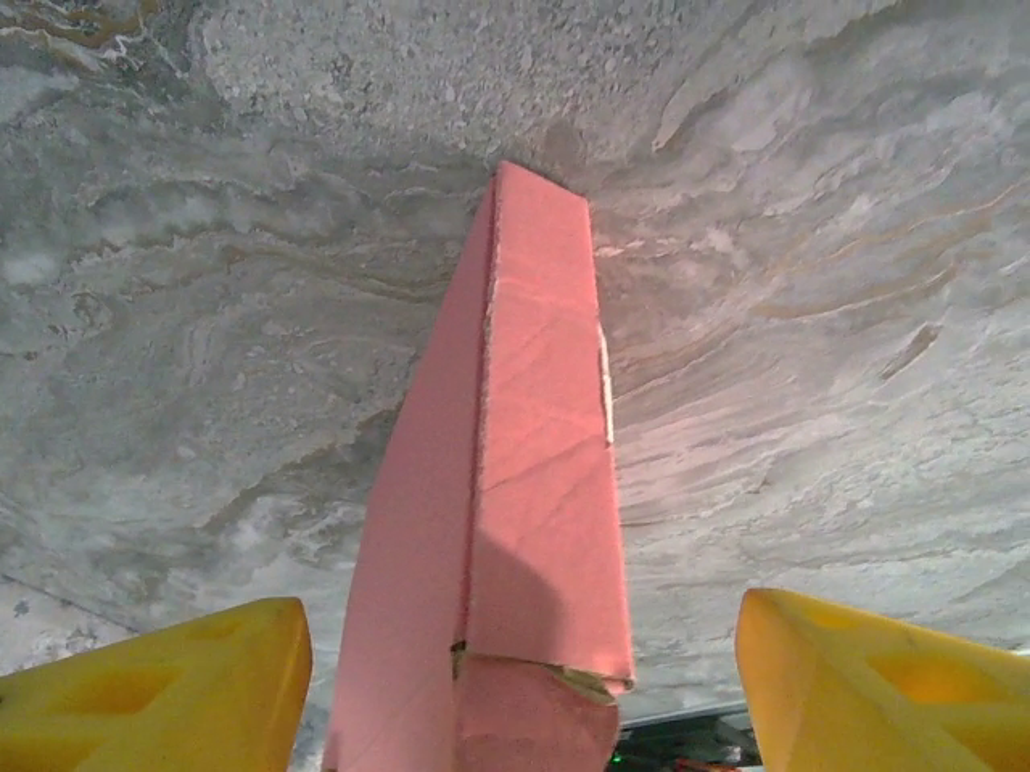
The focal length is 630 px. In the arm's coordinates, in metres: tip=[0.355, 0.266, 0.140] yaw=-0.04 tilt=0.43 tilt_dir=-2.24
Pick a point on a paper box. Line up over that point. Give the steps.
Paper box: at (539, 483)
Spot straight below the gripper: (524, 624)
Offset right in the picture ~ -0.004 m
Offset up in the picture ~ 0.001 m
Picture right, in the arm's axes = (cos(yaw), sin(yaw)) = (cos(-0.04), sin(-0.04)) = (0.999, -0.040)
Picture up, in the arm's axes = (-sin(yaw), cos(yaw)) = (0.040, 0.999)
Move = offset right * picture right + offset up * picture up = -0.004 * (0.999, -0.040) + 0.001 * (0.040, 0.999) = (-0.004, 0.001) m
Goal = tip + move = (0.355, 0.266) + (-0.004, 0.001) = (0.351, 0.267) m
Length of the move = sqrt((-0.004)**2 + 0.001**2) = 0.004 m
Already lined up (within 0.02 m)? 0.004 < 0.02, so yes
